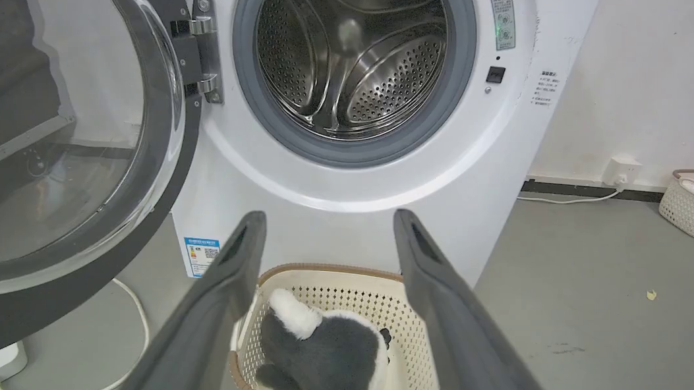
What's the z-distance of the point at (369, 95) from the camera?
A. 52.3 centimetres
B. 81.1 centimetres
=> B
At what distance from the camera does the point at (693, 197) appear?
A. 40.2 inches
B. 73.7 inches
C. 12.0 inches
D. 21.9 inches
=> A
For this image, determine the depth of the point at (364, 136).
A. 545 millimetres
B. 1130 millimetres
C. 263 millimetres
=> A
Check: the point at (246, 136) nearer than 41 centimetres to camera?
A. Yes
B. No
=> B
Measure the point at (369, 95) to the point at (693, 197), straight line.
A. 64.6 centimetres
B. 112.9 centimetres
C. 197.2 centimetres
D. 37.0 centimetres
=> B
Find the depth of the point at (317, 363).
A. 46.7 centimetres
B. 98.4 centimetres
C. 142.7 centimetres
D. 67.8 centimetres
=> A
